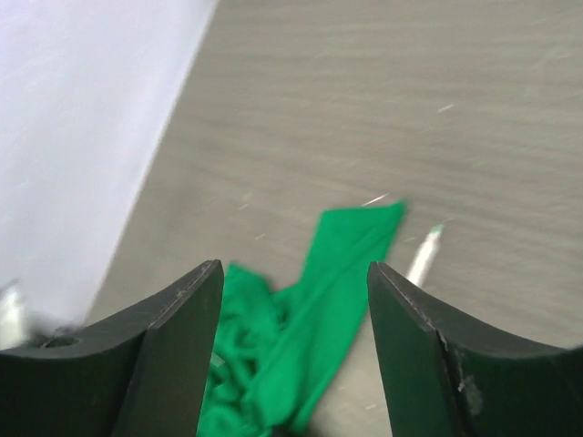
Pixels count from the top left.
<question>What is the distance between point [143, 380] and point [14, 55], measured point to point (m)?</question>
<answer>roughly 0.648 m</answer>
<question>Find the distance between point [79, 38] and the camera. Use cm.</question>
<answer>60.8 cm or so.</answer>
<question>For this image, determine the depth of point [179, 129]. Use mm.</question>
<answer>The camera is 664 mm from point [179, 129].</answer>
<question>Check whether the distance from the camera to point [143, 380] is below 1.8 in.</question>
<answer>No.</answer>
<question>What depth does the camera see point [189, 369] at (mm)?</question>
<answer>Its depth is about 110 mm.</answer>
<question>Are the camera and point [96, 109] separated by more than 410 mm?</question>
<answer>Yes.</answer>
